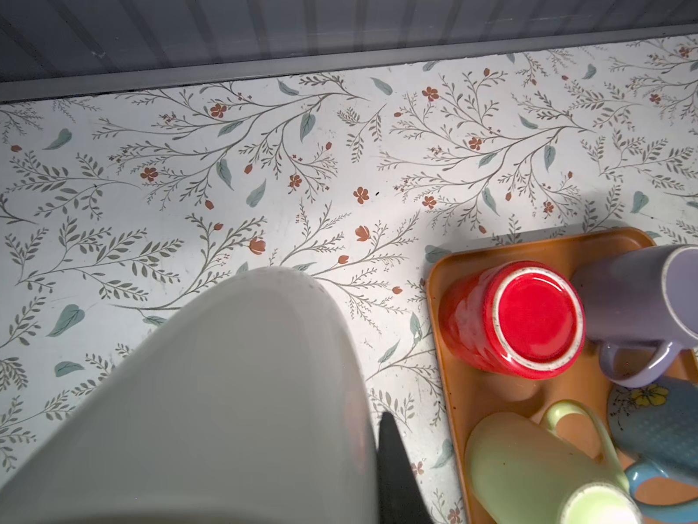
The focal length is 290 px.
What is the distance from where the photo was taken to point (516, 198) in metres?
0.320

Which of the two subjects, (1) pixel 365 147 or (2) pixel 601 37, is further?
(2) pixel 601 37

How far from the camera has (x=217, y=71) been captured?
341mm

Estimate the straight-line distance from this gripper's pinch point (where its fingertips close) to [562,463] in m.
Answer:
0.183

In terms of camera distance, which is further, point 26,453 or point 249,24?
point 249,24

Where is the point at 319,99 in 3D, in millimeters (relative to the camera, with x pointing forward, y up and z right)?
(331, 170, -31)

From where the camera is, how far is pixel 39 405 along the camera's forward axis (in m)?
0.263

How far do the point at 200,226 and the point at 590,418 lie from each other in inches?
15.07

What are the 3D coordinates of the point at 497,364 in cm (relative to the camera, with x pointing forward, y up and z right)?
(21.3, -7.2, 11.2)

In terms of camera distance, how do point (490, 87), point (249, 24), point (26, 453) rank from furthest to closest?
point (490, 87), point (249, 24), point (26, 453)

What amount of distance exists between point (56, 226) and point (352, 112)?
1.006 feet

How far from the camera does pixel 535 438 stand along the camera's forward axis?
0.711 ft

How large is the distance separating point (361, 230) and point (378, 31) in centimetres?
23.5

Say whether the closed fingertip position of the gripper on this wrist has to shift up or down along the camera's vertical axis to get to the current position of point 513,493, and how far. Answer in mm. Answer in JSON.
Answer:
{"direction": "down", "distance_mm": 100}

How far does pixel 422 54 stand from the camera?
36.0cm

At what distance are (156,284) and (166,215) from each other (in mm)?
64

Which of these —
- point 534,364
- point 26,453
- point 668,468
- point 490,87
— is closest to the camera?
point 534,364

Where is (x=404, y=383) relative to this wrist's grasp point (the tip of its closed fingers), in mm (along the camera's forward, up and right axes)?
(184, -58, 49)

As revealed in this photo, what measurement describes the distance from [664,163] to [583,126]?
109mm

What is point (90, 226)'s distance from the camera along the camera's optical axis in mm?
293

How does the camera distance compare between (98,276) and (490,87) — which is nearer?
(98,276)

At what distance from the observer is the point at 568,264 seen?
30.5 centimetres

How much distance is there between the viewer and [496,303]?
207 mm

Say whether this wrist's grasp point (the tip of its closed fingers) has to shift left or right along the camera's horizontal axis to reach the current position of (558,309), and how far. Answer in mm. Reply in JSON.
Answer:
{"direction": "right", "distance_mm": 152}

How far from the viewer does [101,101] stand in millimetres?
317

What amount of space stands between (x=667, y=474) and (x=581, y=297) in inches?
5.88

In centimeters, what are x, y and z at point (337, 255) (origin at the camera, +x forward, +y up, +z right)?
(29.9, 0.6, -1.1)
